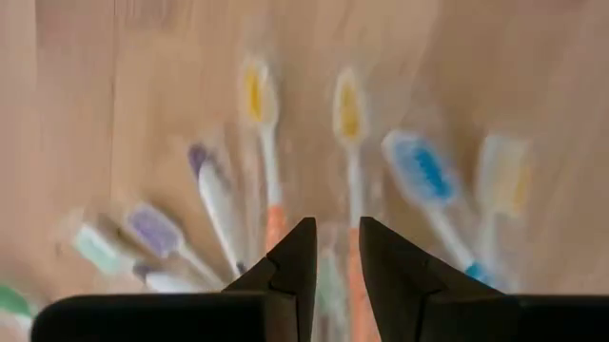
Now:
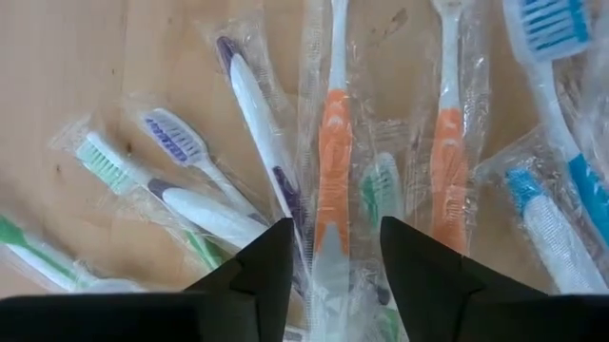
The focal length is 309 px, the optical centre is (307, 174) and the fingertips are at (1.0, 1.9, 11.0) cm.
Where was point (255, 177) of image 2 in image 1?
[220, 267]
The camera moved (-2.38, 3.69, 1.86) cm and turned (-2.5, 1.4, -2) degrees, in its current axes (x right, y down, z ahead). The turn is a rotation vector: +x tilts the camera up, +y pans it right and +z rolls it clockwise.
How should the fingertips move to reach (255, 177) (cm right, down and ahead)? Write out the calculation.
Same point in image 1: (220, 267)
Lens distortion: small
Corrected for the turn = (220, 267) rotated by (2.5, -1.4, 2) degrees = (210, 250)
Disparity in y = 250 - 177 = 73 px
Pixels from centre = 250 - 174 = 76 px
Depth = (focal length · move down - pixels from centre · move ahead) / disparity = (309 · 3.69 - 76 · 1.86) / 73 = (1140.21 - 141.36) / 73 = 998.85 / 73 = 13.7 cm
Right of the camera = (x - centre x) · depth / focal length = (255 - 307) · 13.7 / 309 = -2.3 cm
Down from the camera = (y - centre y) · depth / focal length = (177 - 174) · 13.7 / 309 = 0.1 cm
Offset = (right, down, depth) - fingertips = (-2.3, 0.1, 13.7) - (1.0, 1.9, 11.0) = (-3.3, -1.8, 2.7) cm
Is that point where the fingertips would close? no
